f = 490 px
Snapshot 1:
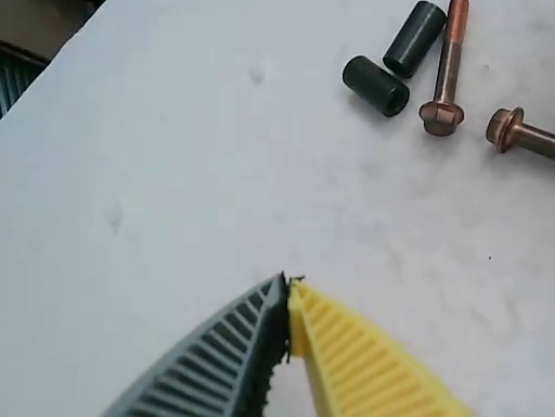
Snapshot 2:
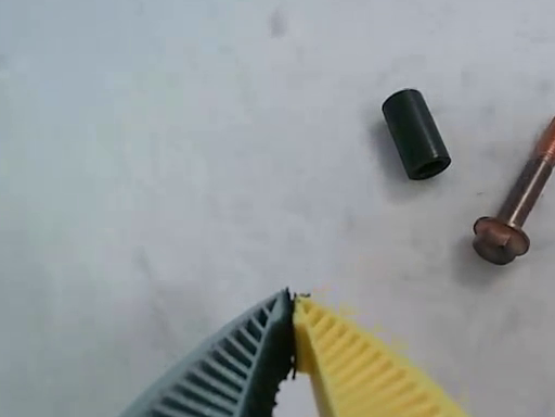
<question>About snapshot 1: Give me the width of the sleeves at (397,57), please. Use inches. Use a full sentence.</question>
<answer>The breadth of the sleeves at (397,57) is about 0.7 in.</answer>
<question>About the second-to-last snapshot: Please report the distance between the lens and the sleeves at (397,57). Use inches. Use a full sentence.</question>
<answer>Measured from the camera, the sleeves at (397,57) is 10.1 in away.</answer>
